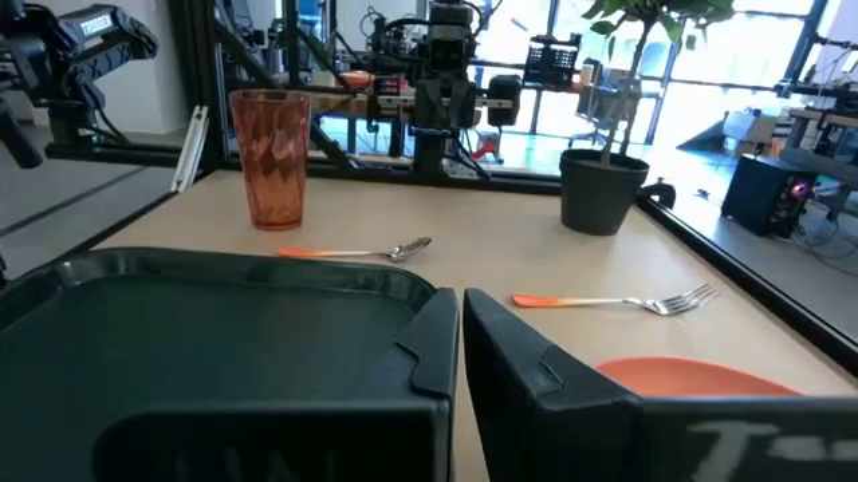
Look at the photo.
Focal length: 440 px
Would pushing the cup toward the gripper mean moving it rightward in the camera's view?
yes
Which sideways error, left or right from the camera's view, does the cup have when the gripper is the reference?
left
